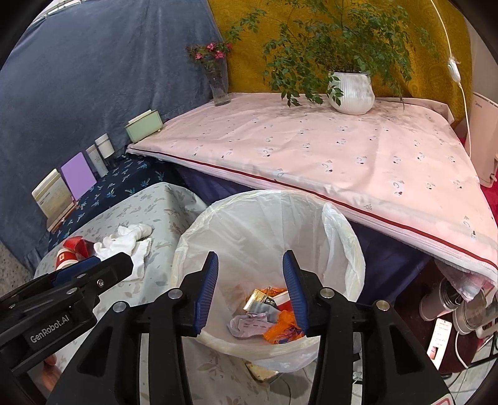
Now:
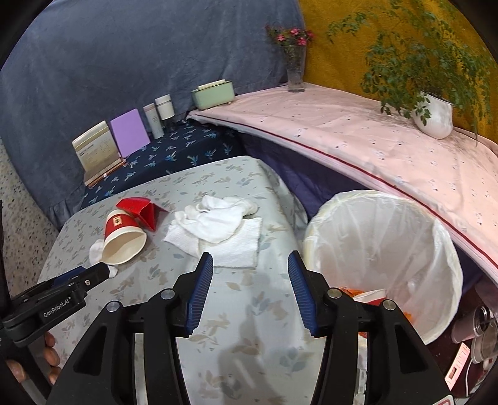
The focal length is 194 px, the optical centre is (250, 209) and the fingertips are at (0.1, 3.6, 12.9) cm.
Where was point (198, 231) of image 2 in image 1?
[107, 256]
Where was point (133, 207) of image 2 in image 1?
[72, 244]
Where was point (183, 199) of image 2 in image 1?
[108, 232]
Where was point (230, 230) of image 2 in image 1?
[127, 251]
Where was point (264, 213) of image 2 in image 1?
[156, 233]
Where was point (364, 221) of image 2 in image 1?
[255, 222]
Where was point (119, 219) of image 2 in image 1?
[63, 256]
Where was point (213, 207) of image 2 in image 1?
[119, 235]
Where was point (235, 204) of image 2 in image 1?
[132, 230]
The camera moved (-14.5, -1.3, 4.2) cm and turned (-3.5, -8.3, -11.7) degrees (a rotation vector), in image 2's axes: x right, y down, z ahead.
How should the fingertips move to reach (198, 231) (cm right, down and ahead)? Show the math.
Same point in image 1: (107, 256)
Lens distortion: too large to triangulate
Estimated depth ≈ 25.5 cm
Right of the camera ≈ -7.1 cm
Down from the camera ≈ 3.0 cm
From the fingertips = (right, down, depth) - fingertips = (-7.1, 3.0, 25.5) - (0.1, 3.6, 12.9) = (-7.2, -0.6, 12.6) cm
Would closing now pinch that exact spot? no
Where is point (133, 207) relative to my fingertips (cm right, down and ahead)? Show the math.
Same point in image 1: (72, 244)
Lens distortion: too large to triangulate
Estimated depth ≈ 28.2 cm
Right of the camera ≈ -19.7 cm
Down from the camera ≈ -0.4 cm
From the fingertips = (right, down, depth) - fingertips = (-19.7, -0.4, 28.2) - (0.1, 3.6, 12.9) = (-19.8, -4.0, 15.3) cm
Would closing now pinch that exact spot? no
